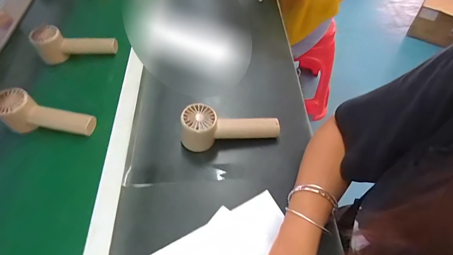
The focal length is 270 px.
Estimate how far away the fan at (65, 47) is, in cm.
55.9
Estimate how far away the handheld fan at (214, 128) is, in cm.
44.6
